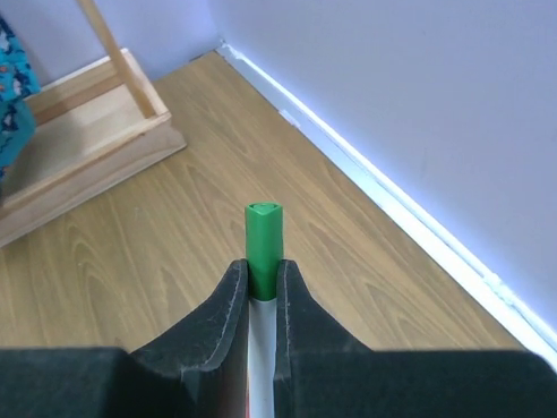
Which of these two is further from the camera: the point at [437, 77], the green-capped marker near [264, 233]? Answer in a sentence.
Of the point at [437, 77] and the green-capped marker near [264, 233], the more distant from the viewpoint is the point at [437, 77].
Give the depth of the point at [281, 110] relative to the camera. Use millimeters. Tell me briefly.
The camera is separated from the point at [281, 110] by 632mm.
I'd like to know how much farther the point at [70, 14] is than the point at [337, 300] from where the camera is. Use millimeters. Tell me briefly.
Depth-wise, the point at [70, 14] exceeds the point at [337, 300] by 228mm.
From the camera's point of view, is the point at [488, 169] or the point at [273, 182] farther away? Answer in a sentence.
Between the point at [488, 169] and the point at [273, 182], the one that lies farther from the camera is the point at [273, 182].
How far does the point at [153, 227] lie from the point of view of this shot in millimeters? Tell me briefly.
The depth at the point at [153, 227] is 542mm.
